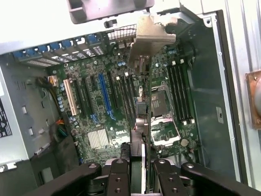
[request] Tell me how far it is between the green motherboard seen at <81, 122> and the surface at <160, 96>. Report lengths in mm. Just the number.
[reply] 205
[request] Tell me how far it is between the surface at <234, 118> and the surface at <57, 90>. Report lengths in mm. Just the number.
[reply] 368
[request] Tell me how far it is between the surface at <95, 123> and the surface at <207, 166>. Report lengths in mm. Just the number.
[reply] 299
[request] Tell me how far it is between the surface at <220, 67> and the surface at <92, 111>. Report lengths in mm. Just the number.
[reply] 282
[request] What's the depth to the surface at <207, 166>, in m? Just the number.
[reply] 0.396
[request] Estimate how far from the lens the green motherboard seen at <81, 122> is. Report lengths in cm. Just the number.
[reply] 39.3
